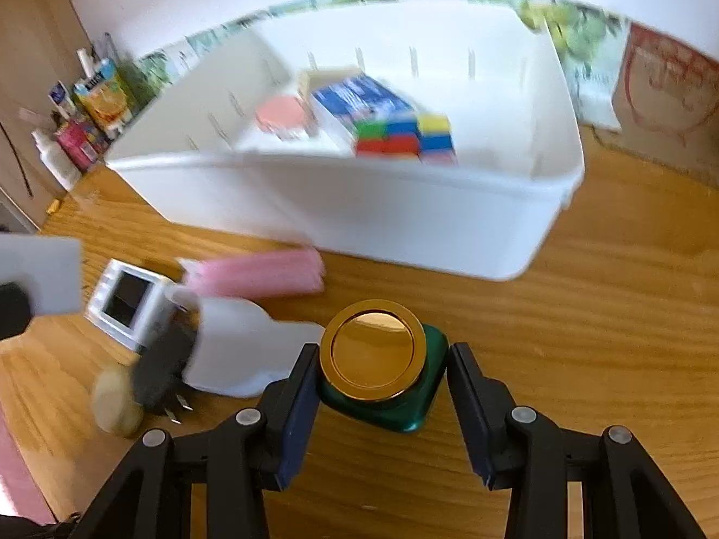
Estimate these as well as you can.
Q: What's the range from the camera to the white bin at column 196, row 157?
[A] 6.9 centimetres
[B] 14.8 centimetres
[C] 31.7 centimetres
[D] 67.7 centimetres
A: [B]
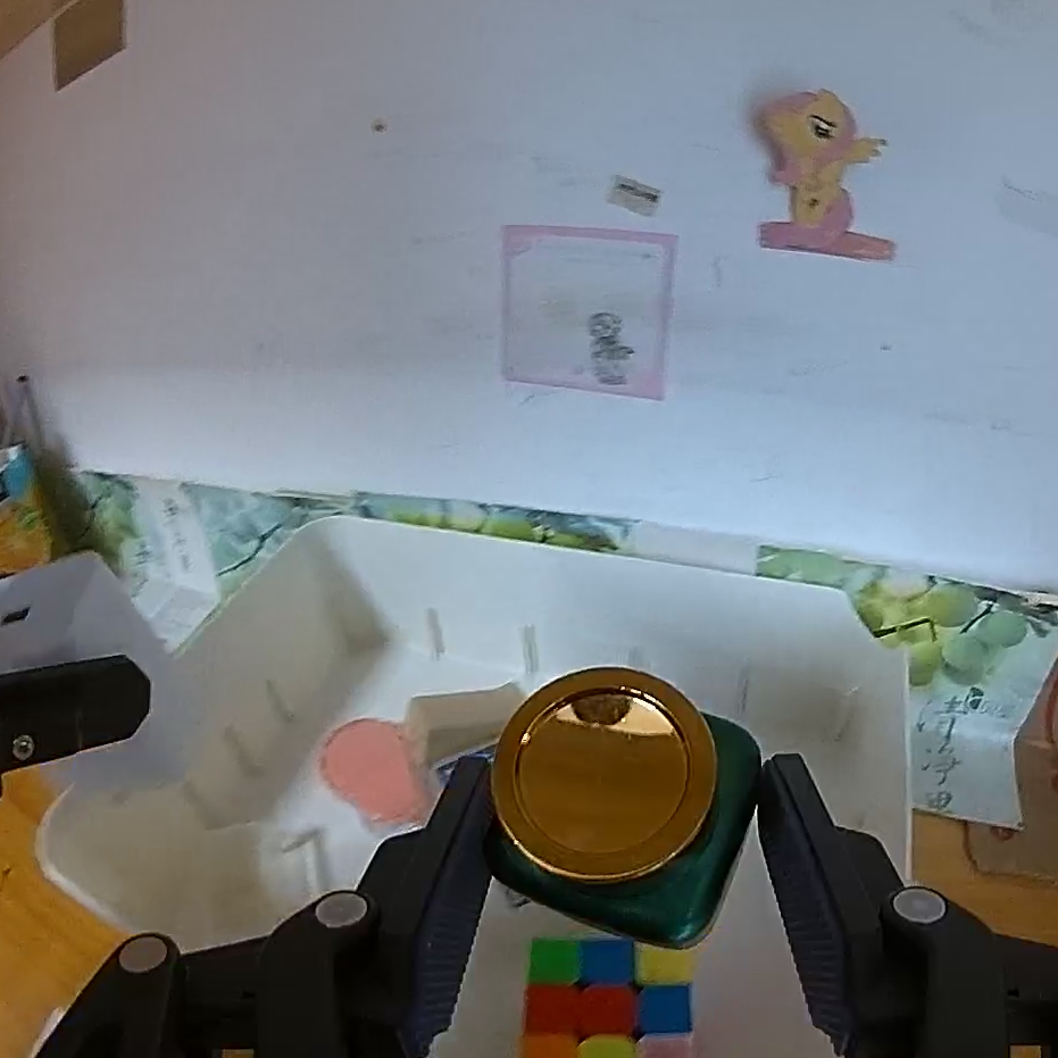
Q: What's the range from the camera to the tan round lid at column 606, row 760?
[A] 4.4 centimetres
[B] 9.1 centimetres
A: [B]
